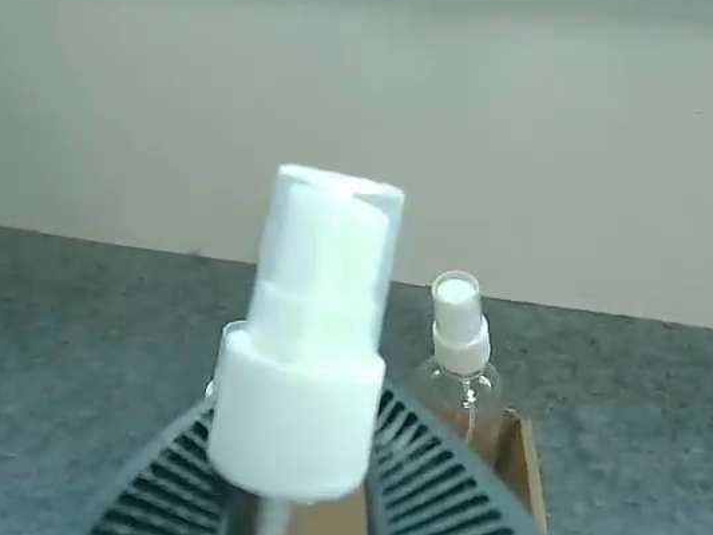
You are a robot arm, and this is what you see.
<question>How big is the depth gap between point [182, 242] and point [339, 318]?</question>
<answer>Estimated 417 millimetres.</answer>
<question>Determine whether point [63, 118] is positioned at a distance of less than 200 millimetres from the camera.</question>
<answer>No.</answer>
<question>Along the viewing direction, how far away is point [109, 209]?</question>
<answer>It's roughly 500 millimetres from the lens.</answer>
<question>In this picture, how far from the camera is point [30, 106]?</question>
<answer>Roughly 462 millimetres from the viewpoint.</answer>
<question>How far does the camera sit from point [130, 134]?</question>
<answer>Somewhere near 457 millimetres.</answer>
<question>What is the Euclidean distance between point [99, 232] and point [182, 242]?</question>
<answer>They're about 77 millimetres apart.</answer>
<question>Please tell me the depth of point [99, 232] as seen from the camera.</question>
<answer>Estimated at 516 millimetres.</answer>
